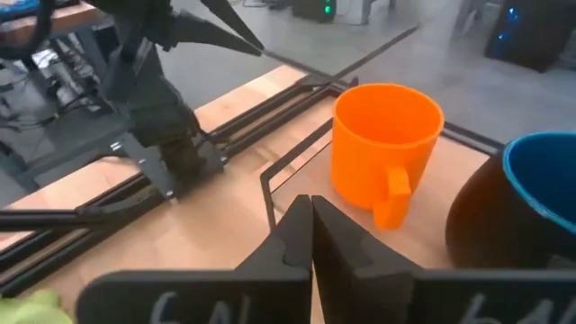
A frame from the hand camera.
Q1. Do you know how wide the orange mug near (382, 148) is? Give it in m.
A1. About 0.080 meters.

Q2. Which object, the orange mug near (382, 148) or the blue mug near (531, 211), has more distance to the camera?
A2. It's the orange mug.

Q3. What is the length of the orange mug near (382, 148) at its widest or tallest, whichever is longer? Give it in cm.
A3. It measures roughly 11.4 centimeters.

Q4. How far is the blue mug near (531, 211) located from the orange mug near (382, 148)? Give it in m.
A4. Just about 0.091 meters.

